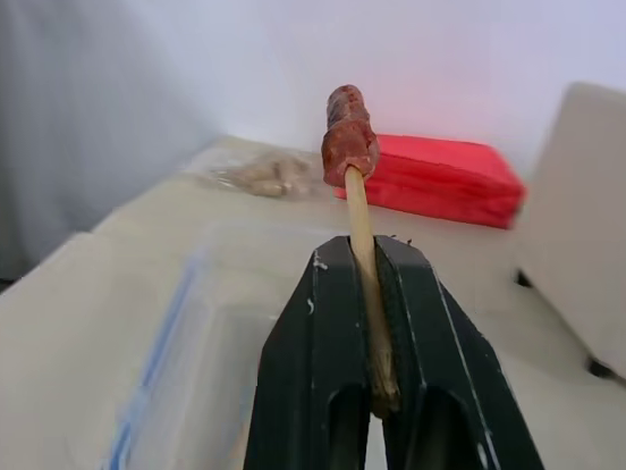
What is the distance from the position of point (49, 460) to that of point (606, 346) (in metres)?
0.334

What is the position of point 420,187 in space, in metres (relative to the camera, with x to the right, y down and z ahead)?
(0.131, -0.057, 0.542)

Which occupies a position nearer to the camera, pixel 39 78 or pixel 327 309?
pixel 327 309

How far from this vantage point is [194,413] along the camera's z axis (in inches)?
9.58

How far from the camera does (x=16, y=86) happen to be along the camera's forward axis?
820 millimetres

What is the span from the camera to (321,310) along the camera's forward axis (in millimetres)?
67

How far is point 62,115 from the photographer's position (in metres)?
0.820

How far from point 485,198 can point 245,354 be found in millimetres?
372

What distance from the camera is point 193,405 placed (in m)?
0.247

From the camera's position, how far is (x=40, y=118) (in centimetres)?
83.0

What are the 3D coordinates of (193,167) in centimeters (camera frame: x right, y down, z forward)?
(-14.9, -8.4, 55.6)

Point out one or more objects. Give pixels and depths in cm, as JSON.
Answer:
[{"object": "wooden skewer", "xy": [364, 248], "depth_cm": 8.8}]

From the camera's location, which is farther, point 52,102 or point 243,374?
point 52,102

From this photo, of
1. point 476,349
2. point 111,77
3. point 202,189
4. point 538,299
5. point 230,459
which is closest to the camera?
point 476,349

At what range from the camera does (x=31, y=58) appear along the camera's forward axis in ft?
2.624

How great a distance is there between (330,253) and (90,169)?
882 millimetres

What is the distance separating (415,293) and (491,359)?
0.015 meters

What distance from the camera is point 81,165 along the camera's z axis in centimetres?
84.7
